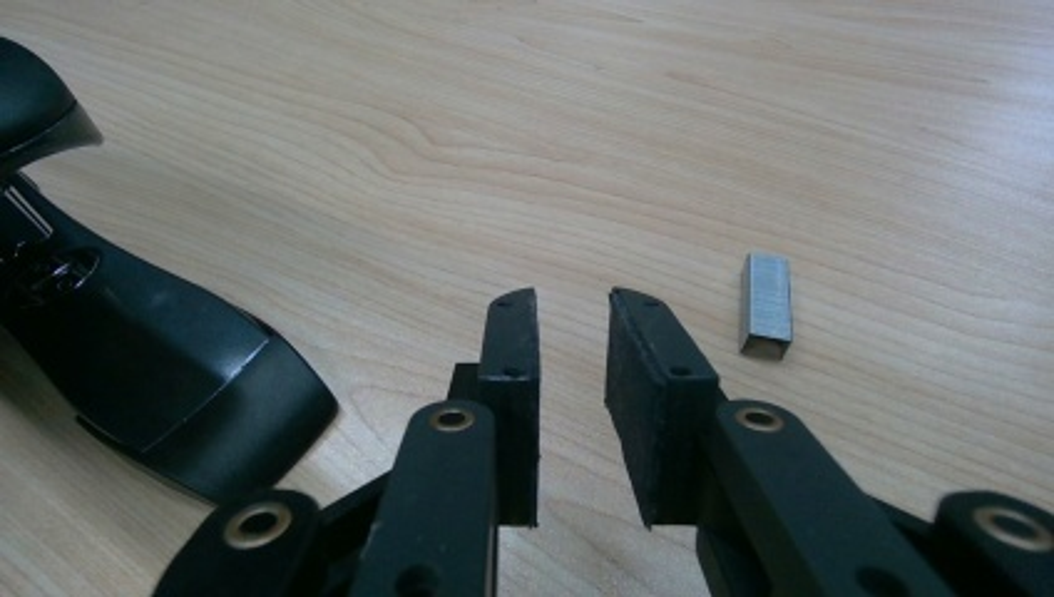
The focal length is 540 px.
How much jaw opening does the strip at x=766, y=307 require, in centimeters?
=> 1.4 cm, roughly.
